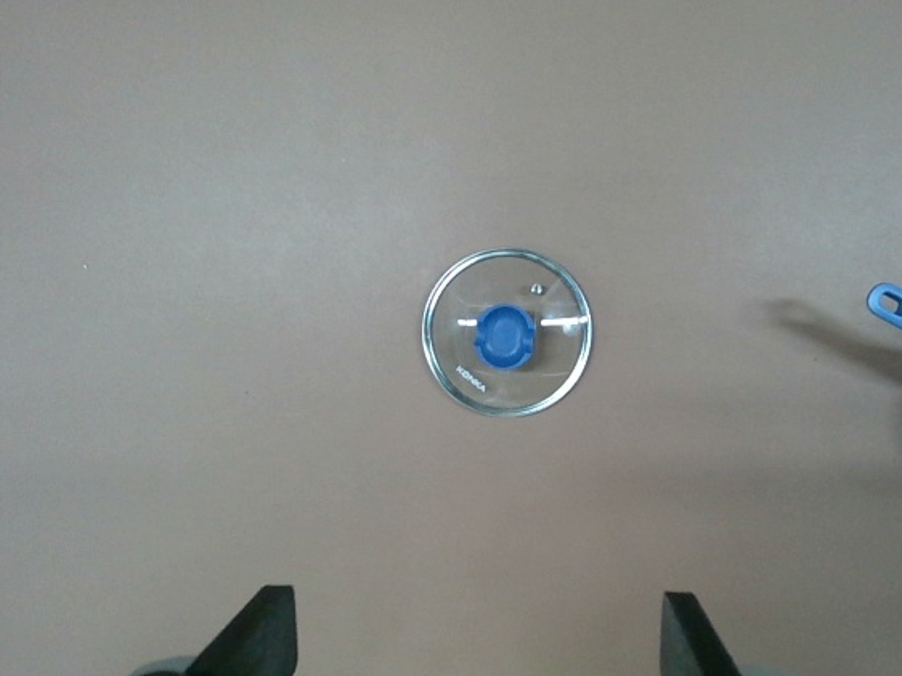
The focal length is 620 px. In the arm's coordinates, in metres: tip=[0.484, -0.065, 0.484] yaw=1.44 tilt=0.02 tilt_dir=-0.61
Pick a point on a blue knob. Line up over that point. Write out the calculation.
Blue knob: at (504, 344)
Where the gripper would land: (514, 401)
Offset right in the image ≈ -0.007 m
Offset up in the image ≈ 0.062 m
Image right, in the arm's axes = (cos(yaw), sin(yaw)) = (cos(1.44), sin(1.44)) = (0.130, 0.991)
Image up, in the arm's axes = (-sin(yaw), cos(yaw)) = (-0.991, 0.130)
Move = offset right × image right + offset up × image up = -0.007 × (0.130, 0.991) + 0.062 × (-0.991, 0.130) = (-0.062, 0.001) m
Goal = tip + move = (0.484, -0.065) + (-0.062, 0.001) = (0.422, -0.064) m
Distance to move = √((-0.062)² + 0.001²) = 0.062 m
Lined up to begin with (within 0.02 m)? 0.062 ≥ 0.02, so no
